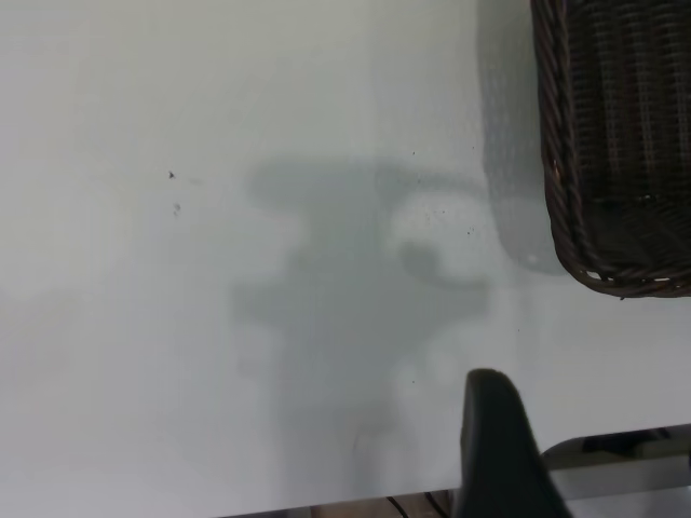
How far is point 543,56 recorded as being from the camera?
1.065ft

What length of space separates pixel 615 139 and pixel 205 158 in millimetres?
254

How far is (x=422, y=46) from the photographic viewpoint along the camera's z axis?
0.414 meters

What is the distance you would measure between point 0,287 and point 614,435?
41.6cm

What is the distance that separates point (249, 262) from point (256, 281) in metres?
0.013

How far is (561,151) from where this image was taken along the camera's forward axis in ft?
1.071

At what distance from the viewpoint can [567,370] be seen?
1.427 feet

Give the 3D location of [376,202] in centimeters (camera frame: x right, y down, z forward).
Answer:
(1.5, -4.2, 42.5)

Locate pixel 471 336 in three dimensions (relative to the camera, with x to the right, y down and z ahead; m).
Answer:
(0.078, 0.045, 0.433)

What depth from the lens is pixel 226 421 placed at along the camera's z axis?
0.442 metres

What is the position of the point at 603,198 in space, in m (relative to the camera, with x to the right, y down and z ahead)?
(0.153, -0.042, 0.408)

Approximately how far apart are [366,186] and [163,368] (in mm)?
180

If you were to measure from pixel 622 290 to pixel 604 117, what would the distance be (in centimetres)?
12.9

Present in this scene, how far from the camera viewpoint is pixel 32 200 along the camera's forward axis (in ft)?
1.404

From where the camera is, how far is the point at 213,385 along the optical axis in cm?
43.9

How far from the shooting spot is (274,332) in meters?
0.435

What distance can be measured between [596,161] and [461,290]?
114 mm

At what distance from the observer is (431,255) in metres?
0.428
